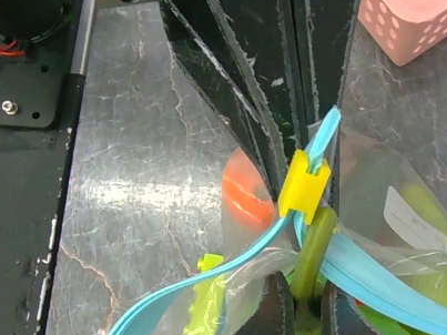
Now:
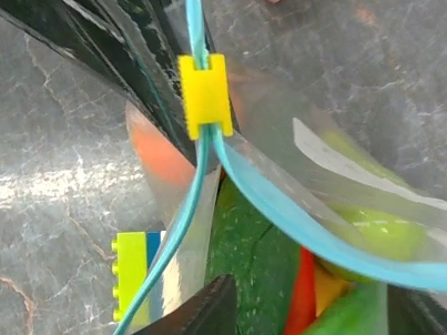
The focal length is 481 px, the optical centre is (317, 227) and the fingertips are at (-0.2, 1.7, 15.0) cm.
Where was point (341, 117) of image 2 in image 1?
[442, 185]
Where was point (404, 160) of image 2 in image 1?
out of view
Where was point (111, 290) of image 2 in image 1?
[188, 306]
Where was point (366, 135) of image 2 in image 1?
out of view
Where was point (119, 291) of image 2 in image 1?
[194, 309]
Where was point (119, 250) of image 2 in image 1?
[202, 269]
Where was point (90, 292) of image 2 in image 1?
[168, 303]
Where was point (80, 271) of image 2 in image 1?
[164, 281]
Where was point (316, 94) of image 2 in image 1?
[422, 159]
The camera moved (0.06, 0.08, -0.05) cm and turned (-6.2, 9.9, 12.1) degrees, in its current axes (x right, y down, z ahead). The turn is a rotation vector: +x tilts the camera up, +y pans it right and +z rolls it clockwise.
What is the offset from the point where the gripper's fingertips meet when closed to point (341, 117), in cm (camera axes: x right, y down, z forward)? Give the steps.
In image 1: (442, 185)
Lens distortion: small
Without the rotation = (442, 185) rotated by (6.2, -9.9, -12.1) degrees = (341, 117)
Disparity in x = 341 - 341 = 0 px, too small to triangulate
Depth ≈ 38.8 cm
Right of the camera = (x - centre x) · depth / focal length = (341 - 317) · 38.8 / 481 = 1.9 cm
Down from the camera = (y - centre y) · depth / focal length = (117 - 227) · 38.8 / 481 = -8.9 cm
From the fingertips = (right, down, depth) - fingertips = (1.9, -8.9, 38.8) - (-0.2, 1.7, 15.0) = (2.1, -10.6, 23.8) cm
Between the fingers? no
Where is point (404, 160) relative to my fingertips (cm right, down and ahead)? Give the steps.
In image 1: out of view, so can't triangulate
Depth ≈ 39.3 cm
Right of the camera = (x - centre x) · depth / focal length = (404 - 317) · 39.3 / 481 = 7.1 cm
Down from the camera = (y - centre y) · depth / focal length = (160 - 227) · 39.3 / 481 = -5.5 cm
From the fingertips = (right, down, depth) - fingertips = (7.1, -5.5, 39.3) - (-0.2, 1.7, 15.0) = (7.3, -7.2, 24.3) cm
Between the fingers? no
